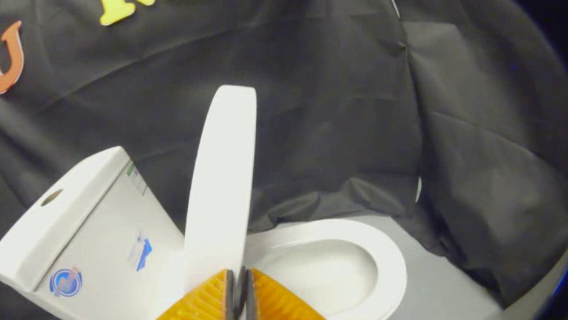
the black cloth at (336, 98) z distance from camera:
36 inches
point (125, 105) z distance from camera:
28 inches
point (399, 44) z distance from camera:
28 inches
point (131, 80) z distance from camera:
27 inches
